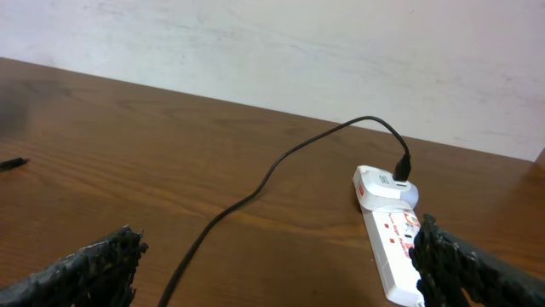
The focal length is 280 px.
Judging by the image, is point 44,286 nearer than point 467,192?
Yes

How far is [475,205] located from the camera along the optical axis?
40.3 cm

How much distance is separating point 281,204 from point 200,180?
11.3 cm

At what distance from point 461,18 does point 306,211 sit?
0.46 metres

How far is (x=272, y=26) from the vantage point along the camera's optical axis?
529mm

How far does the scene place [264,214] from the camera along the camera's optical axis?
13.13 inches

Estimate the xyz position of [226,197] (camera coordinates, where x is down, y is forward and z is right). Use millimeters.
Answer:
(57, 350, -54)

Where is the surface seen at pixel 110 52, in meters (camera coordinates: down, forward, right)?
(-0.212, 0.583, -0.340)

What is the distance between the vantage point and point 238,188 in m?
0.37

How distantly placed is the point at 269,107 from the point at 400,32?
0.966ft

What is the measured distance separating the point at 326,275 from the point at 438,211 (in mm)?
212

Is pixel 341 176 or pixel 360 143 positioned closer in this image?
pixel 341 176

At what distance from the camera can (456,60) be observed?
1.738ft

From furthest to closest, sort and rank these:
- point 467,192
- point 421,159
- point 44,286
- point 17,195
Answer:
point 421,159 > point 467,192 > point 17,195 > point 44,286

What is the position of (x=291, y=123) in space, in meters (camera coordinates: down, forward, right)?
(-0.059, 0.561, 0.044)

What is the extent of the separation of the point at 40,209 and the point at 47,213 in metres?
0.01

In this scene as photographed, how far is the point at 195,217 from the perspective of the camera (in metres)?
0.32

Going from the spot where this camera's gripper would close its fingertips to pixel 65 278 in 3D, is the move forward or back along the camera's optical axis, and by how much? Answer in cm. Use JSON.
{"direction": "back", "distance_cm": 2.9}

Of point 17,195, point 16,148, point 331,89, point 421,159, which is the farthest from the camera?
point 331,89

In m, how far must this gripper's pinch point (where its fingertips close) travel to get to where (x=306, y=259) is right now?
0.21

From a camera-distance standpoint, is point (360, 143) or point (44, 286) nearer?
point (44, 286)

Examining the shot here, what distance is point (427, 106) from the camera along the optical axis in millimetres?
581

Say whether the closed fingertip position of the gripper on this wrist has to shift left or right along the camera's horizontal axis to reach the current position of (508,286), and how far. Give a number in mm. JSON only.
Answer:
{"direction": "right", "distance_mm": 51}

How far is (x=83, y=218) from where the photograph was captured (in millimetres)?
293

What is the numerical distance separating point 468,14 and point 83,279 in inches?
25.40

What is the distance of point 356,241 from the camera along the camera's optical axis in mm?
315

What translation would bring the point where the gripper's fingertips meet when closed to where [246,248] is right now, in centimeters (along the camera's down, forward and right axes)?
(6.5, 19.3, -2.4)
